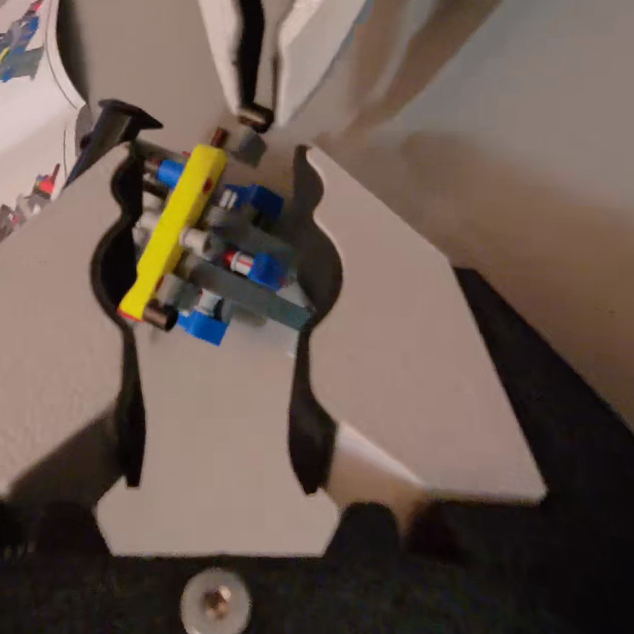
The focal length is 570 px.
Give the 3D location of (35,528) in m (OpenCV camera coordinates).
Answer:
(-0.032, 0.023, 0.065)

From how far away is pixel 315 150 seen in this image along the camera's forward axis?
0.415 ft

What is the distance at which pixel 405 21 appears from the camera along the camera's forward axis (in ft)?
0.649

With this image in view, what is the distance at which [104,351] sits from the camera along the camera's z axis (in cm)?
7.8

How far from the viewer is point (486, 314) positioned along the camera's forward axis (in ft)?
0.305

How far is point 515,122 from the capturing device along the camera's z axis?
180 mm

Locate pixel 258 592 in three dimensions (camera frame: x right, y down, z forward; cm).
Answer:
(-0.6, 2.4, 5.6)

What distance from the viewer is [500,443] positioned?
0.076m

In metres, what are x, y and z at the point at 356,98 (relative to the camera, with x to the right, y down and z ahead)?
(0.014, -0.081, 0.205)

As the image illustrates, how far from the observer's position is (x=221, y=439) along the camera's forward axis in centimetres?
22.2

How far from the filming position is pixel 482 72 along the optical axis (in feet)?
0.608

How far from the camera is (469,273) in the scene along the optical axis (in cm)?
10.0
